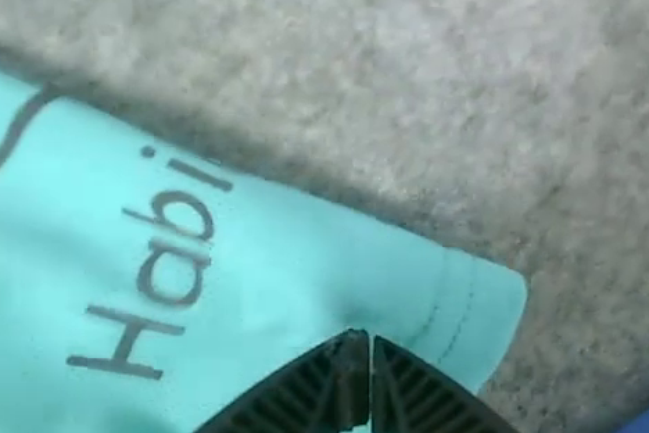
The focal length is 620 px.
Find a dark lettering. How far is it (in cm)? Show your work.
Pixel: (198, 261)
Endpoints: (142, 266), (201, 285)
Apparent size = √((201 - 142)² + (285 - 266)²) = 62 px
Real size ≈ 1.2 cm
Distance = focal length · real size / apparent size = 620 · 1.2 / 62 = 12.0 cm
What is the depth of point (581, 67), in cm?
14.5
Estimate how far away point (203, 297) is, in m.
0.129
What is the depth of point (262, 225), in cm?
12.8
